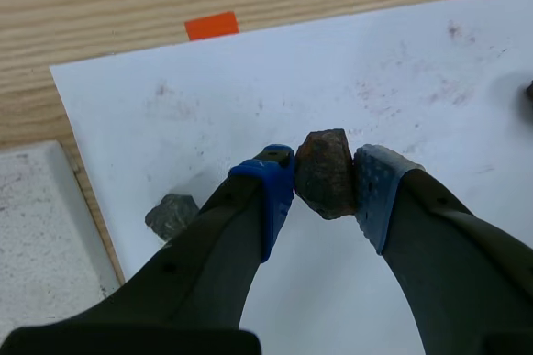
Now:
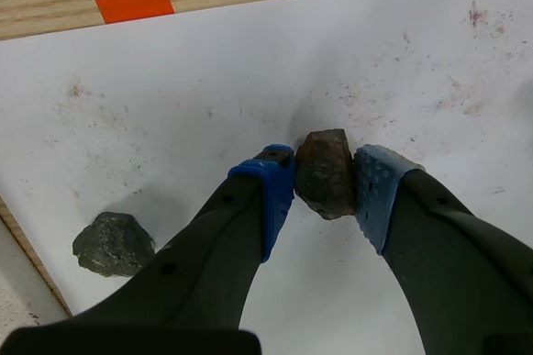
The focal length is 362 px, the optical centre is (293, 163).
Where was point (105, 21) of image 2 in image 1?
[190, 39]
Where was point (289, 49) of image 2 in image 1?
[320, 56]
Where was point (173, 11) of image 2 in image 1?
[238, 31]
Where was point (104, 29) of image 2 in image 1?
[188, 45]
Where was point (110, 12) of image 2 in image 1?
[194, 33]
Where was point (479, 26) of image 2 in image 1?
[456, 37]
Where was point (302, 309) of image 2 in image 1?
[330, 287]
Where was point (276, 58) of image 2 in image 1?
[311, 63]
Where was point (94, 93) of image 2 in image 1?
[175, 92]
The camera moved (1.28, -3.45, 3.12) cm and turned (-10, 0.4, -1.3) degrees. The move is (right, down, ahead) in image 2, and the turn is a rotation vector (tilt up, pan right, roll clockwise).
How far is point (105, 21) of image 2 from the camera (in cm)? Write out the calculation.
Same point in image 1: (190, 39)
Lens distortion: small
Without the rotation = (190, 39) rotated by (10, -0.4, 1.3) degrees = (183, -40)
Shift in x = 183 - 105 = 78 px
Pixels from centre = 183 - 293 = -110 px
Depth = (focal length · move right - pixels from centre · move ahead) / shift = (362 · 1.28 - (-110) · 3.12) / 78 = (463.36 - (-343.2)) / 78 = 806.56 / 78 = 10.3 cm
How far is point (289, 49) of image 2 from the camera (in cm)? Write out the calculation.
Same point in image 1: (320, 56)
Lens distortion: small
Without the rotation = (320, 56) rotated by (10, -0.4, 1.3) degrees = (323, -16)
Shift in y = -16 - 49 = -65 px
Pixels from centre = -16 - 163 = -179 px
Depth = (focal length · move down - pixels from centre · move ahead) / shift = (362 · (-3.45) - (-179) · 3.12) / (-65) = (-1248.9 - (-558.48)) / (-65) = -690.42 / (-65) = 10.6 cm
